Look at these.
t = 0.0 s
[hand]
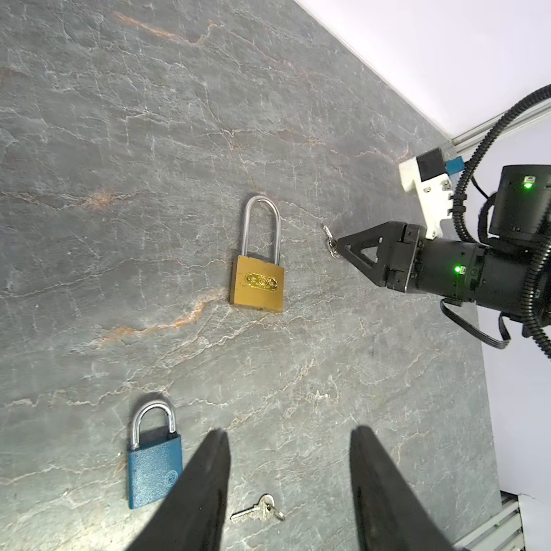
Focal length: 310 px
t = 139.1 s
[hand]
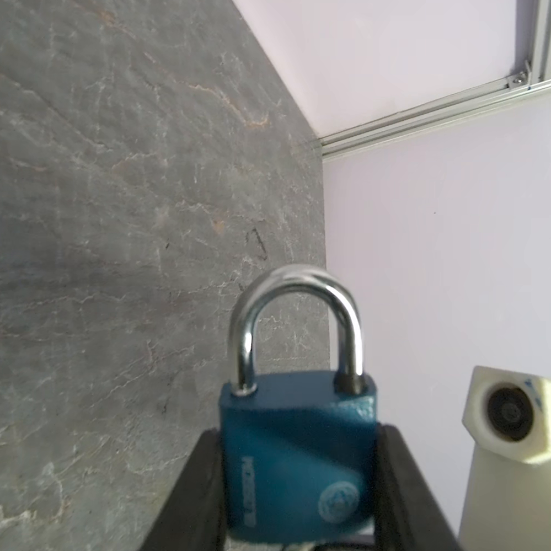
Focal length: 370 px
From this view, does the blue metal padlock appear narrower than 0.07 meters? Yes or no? yes
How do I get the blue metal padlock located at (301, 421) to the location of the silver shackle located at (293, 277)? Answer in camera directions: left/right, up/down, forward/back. 0.002 meters to the left; 0.029 meters up; 0.000 meters forward
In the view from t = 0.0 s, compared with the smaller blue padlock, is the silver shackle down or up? up
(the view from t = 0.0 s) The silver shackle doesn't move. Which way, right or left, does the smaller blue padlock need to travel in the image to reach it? right
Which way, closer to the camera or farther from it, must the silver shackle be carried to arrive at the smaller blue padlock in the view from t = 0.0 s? closer
